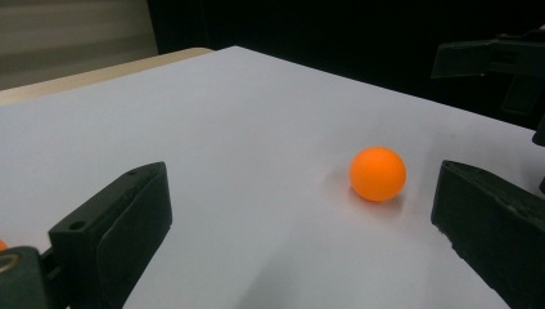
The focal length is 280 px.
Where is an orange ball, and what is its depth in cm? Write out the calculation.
Location: (377, 166)
Edges: (350, 174), (405, 174)
Size in pixels = 405 - 350 = 55 px
Actual size: about 3.7 cm
Depth = focal length * actual size / size in pixels = 280 * 3.7 / 55 = 18.8 cm
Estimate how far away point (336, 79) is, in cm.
41.7
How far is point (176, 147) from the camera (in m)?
0.25
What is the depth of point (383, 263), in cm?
17.1
